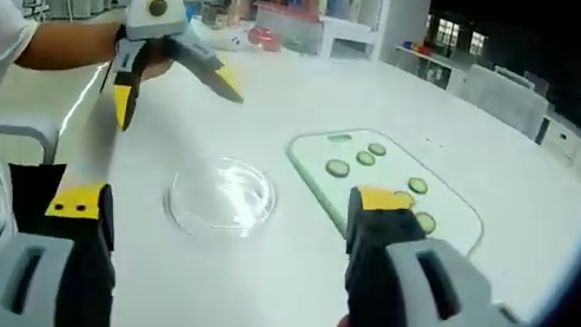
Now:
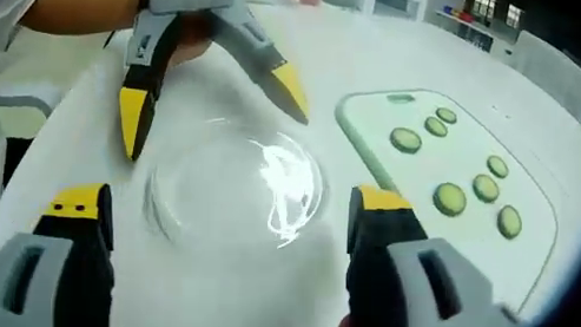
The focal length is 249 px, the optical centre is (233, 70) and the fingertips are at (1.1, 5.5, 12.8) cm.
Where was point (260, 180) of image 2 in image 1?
[224, 195]
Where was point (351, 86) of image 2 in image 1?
[301, 127]
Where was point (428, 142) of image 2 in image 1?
[356, 169]
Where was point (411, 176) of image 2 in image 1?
[339, 194]
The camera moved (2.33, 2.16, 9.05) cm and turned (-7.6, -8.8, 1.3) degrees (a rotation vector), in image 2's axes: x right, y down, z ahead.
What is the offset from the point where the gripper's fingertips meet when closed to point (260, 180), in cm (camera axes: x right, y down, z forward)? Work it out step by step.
Match in image 1: (224, 195)
Lens distortion: too large to triangulate
Depth ≈ 15.2 cm
Right of the camera ≈ 1.8 cm
Down from the camera ≈ 7.2 cm
From the fingertips = (right, down, depth) − fingertips = (1.8, 7.2, 15.2) − (1.1, 5.5, 12.8) = (0.7, 1.7, 2.4) cm
Would closing now pinch that exact spot? no
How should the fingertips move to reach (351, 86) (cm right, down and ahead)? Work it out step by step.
Match in image 1: (301, 127)
Lens distortion: small
Without the rotation = (301, 127) rotated by (7.6, 8.8, -1.3) degrees = (343, 93)
Disparity in x = 343 − 351 = -8 px, too small to triangulate
Depth ≈ 28.0 cm
Right of the camera ≈ 14.4 cm
Down from the camera ≈ 2.0 cm
From the fingertips = (right, down, depth) − fingertips = (14.4, 2.0, 28.0) − (1.1, 5.5, 12.8) = (13.3, -3.5, 15.2) cm
Would closing now pinch that exact spot? no
